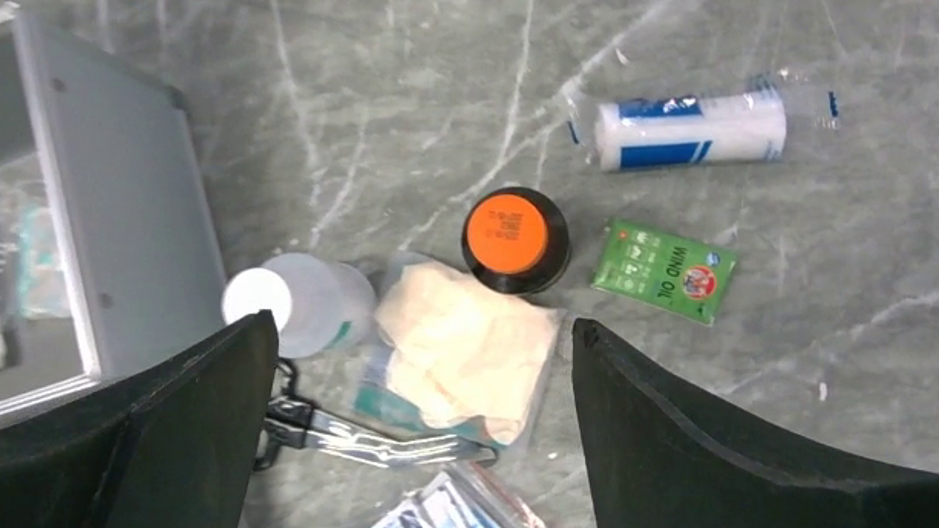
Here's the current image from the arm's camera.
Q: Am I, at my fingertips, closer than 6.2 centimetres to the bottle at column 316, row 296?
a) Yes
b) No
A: b)
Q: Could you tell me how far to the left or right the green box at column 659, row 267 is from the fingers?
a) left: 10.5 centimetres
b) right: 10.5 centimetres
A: b)
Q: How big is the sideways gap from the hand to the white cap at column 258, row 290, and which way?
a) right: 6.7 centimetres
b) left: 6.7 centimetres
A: b)
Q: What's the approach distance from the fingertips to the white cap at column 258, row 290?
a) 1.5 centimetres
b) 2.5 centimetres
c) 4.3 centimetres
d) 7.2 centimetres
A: d)
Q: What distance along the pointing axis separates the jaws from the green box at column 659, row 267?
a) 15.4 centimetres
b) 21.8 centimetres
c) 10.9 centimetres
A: c)
